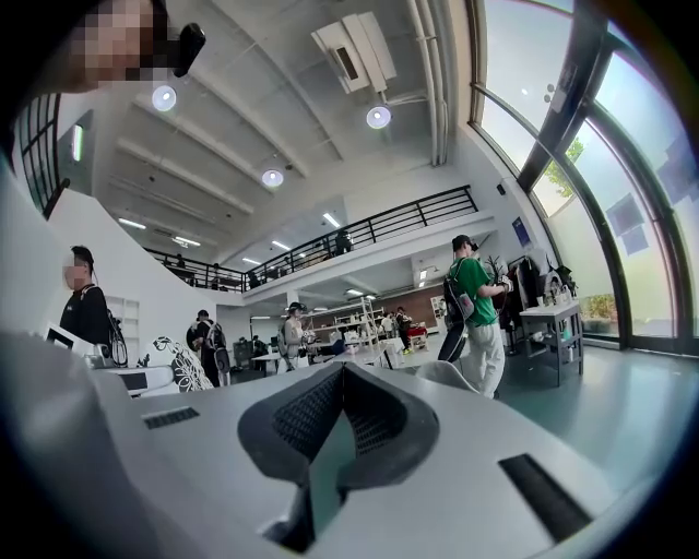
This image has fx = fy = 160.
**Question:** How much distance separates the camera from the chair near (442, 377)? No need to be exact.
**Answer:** Roughly 89 cm.

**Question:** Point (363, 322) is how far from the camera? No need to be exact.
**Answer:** Close to 364 cm.

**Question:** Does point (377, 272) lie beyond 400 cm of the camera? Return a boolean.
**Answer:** True

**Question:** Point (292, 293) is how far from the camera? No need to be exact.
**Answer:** It's 454 cm away.

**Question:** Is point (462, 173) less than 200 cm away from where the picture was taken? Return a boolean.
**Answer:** False

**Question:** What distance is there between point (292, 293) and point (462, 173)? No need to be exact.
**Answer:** About 550 cm, straight-line.

